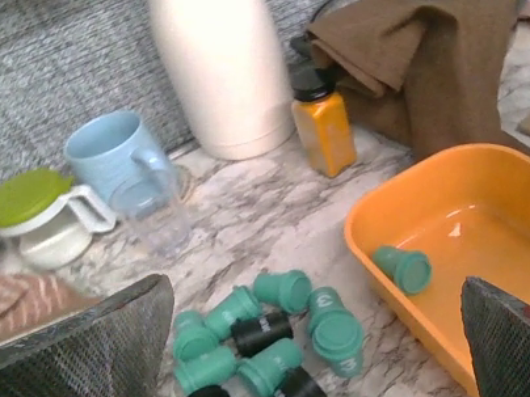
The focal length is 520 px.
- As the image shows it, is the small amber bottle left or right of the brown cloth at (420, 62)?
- left
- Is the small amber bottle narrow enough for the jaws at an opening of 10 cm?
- yep
